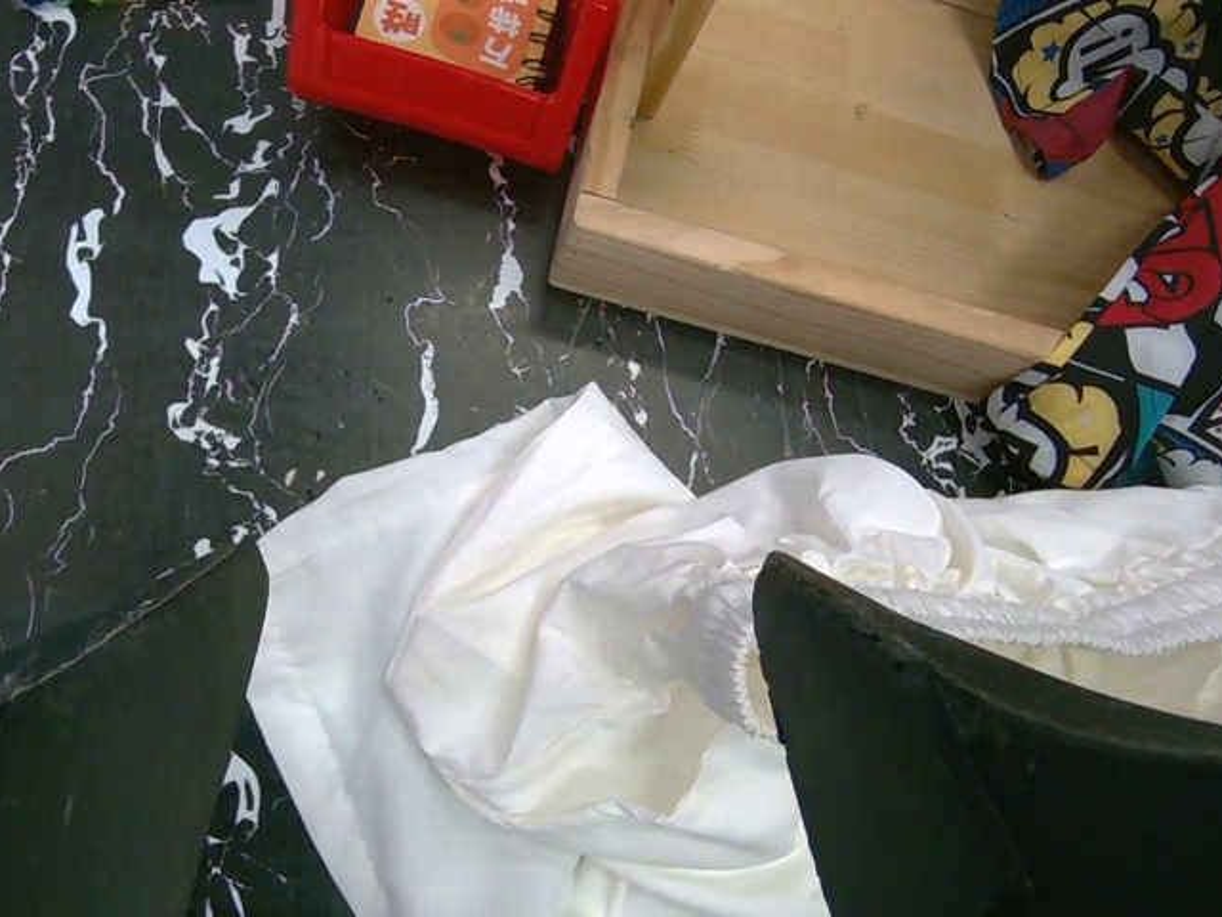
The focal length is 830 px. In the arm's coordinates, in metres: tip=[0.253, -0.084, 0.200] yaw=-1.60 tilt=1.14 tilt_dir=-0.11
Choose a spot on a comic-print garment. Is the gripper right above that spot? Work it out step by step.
Comic-print garment: at (1186, 390)
Where the gripper would land: (439, 621)
Offset right in the picture ≈ 0.303 m
Offset up in the picture ≈ 0.096 m
Picture right, in the arm's axes = (cos(yaw), sin(yaw)) = (cos(-1.60), sin(-1.60)) = (-0.029, -1.000)
Picture up, in the arm's axes = (-sin(yaw), cos(yaw)) = (1.000, -0.029)
Move = offset right * picture right + offset up * picture up = 0.303 * (-0.029, -1.000) + 0.096 * (1.000, -0.029) = (0.087, -0.306) m
Target = tip + move = (0.253, -0.084) + (0.087, -0.306) = (0.340, -0.390) m
Length of the move = sqrt(0.087^2 + (-0.306)^2) = 0.318 m
Lined up (within 0.02 m)? 0.318 >= 0.02, so no
